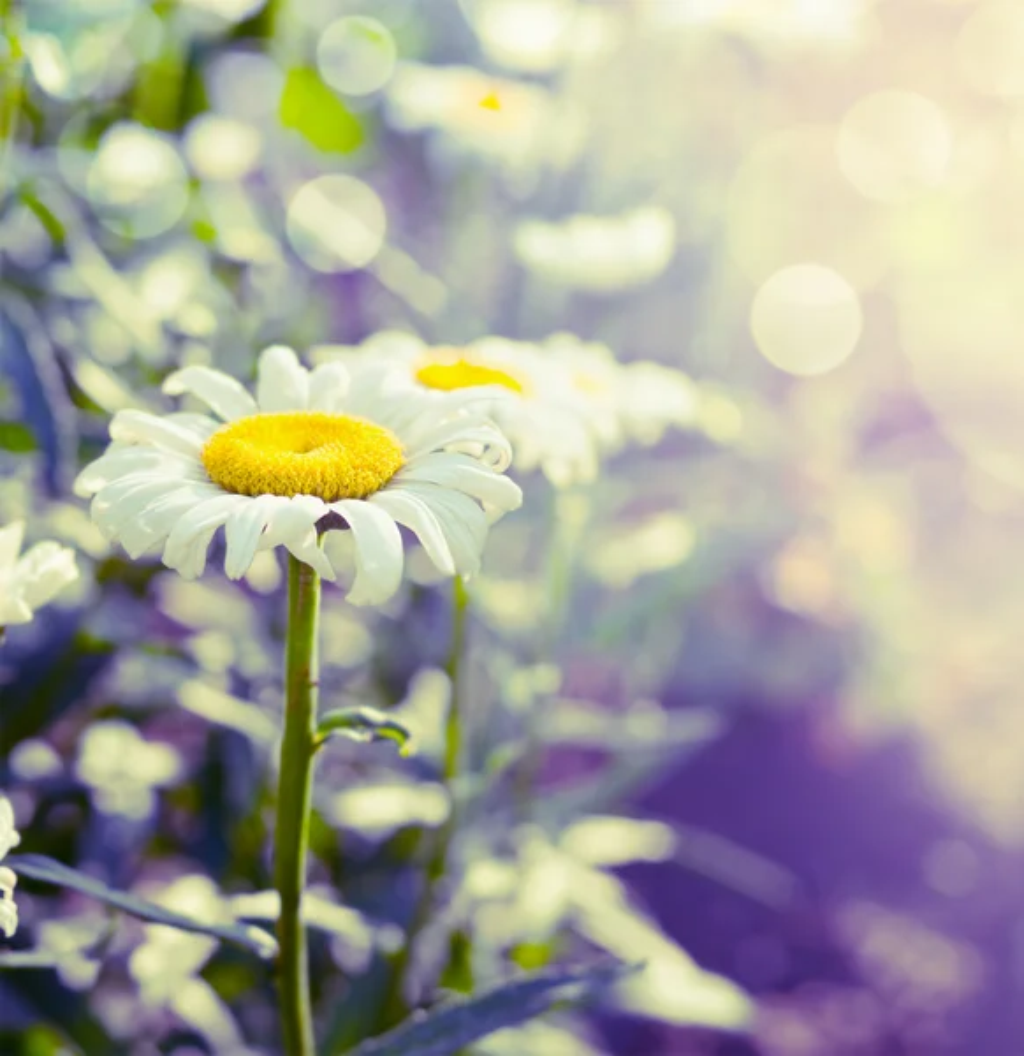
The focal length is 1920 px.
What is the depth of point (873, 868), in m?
0.867
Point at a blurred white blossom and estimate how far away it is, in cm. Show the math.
Pixel: (486, 115)
Opposite edges: (387, 87), (583, 141)
Span in the image = sqrt((583 - 387)**2 + (141 - 87)**2) = 203 px
Real span ~ 7.3 cm
Depth = focal length * real span / span in the image = 1920 * 7.3 / 203 = 69.0 cm
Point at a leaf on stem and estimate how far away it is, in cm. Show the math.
Pixel: (138, 903)
Opposite edges: (4, 861), (275, 949)
Span in the image = sqrt((275 - 4)**2 + (949 - 861)**2) = 285 px
Real span ~ 4.8 cm
Depth = focal length * real span / span in the image = 1920 * 4.8 / 285 = 32.3 cm
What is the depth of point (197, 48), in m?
0.546
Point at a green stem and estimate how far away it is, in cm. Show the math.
Pixel: (296, 806)
Opposite edges: (292, 1053), (299, 564)
Span in the image = sqrt((299 - 292)**2 + (1053 - 564)**2) = 489 px
Real span ~ 8.1 cm
Depth = focal length * real span / span in the image = 1920 * 8.1 / 489 = 31.8 cm
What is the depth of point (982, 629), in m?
0.955
